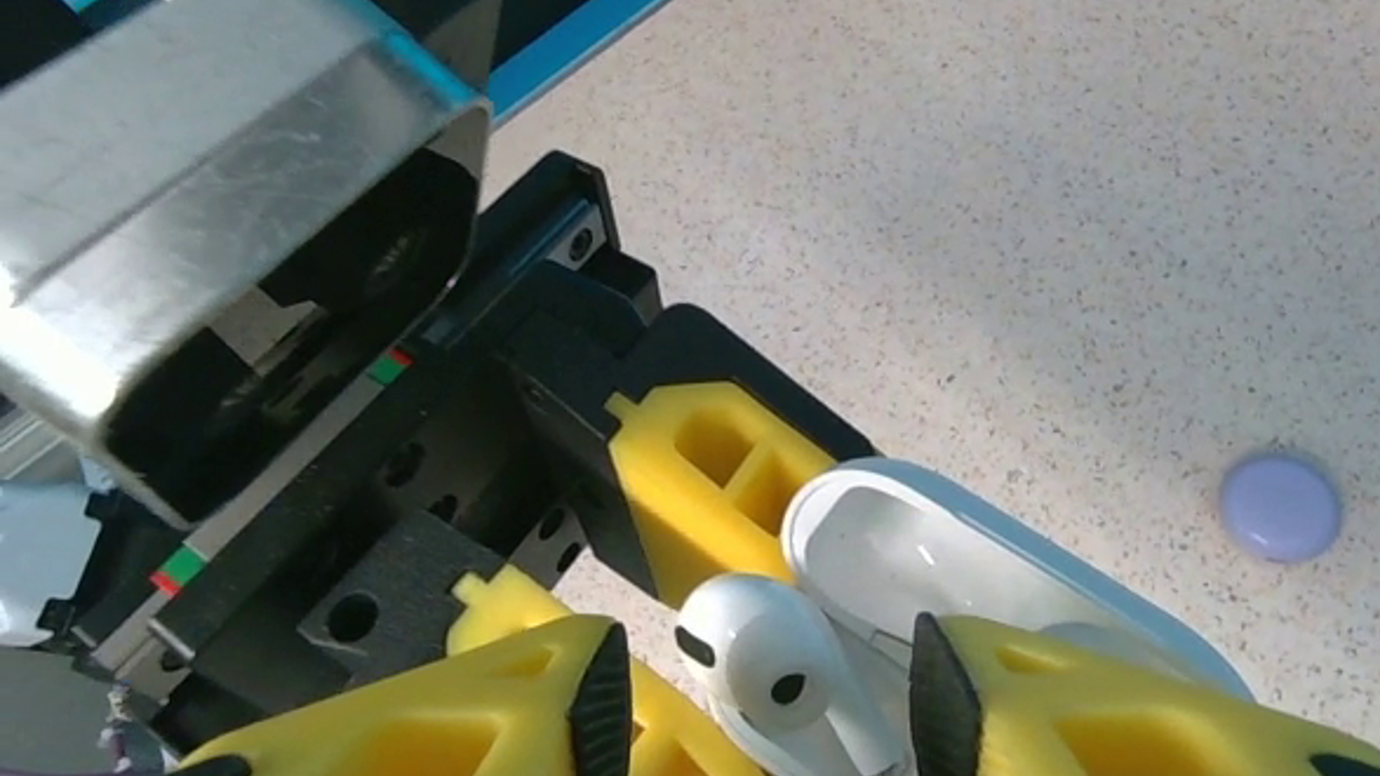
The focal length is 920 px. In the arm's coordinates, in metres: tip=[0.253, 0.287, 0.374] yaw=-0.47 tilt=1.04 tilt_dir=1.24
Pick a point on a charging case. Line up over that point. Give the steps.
Charging case: at (885, 542)
Where the gripper would land: (777, 666)
Error right in the image ≈ 0.011 m
Error up in the image ≈ 0.016 m
Image right, in the arm's axes = (cos(yaw), sin(yaw)) = (cos(-0.47), sin(-0.47)) = (0.892, -0.453)
Image up, in the arm's axes = (-sin(yaw), cos(yaw)) = (0.453, 0.892)
Move = error right * image right + error up * image up = 0.011 * (0.892, -0.453) + 0.016 * (0.453, 0.892) = (0.017, 0.009) m
New position = tip + move = (0.253, 0.287) + (0.017, 0.009) = (0.270, 0.296) m
Distance to move = sqrt(0.017^2 + 0.009^2) = 0.019 m
Lined up to begin with (within 0.02 m)? 0.019 < 0.02, so yes
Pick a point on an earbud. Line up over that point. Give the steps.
Earbud: at (755, 638)
Where the gripper would land: (777, 666)
Error right in the image ≈ -0.001 m
Error up in the image ≈ 0.003 m
Image right, in the arm's axes = (cos(yaw), sin(yaw)) = (cos(-0.47), sin(-0.47)) = (0.892, -0.453)
Image up, in the arm's axes = (-sin(yaw), cos(yaw)) = (0.453, 0.892)
Move = error right * image right + error up * image up = -0.001 * (0.892, -0.453) + 0.003 * (0.453, 0.892) = (0.000, 0.003) m
New position = tip + move = (0.253, 0.287) + (0.000, 0.003) = (0.253, 0.290) m
Distance to move = sqrt(0.000^2 + 0.003^2) = 0.003 m
Lined up to begin with (within 0.02 m)? 0.003 < 0.02, so yes
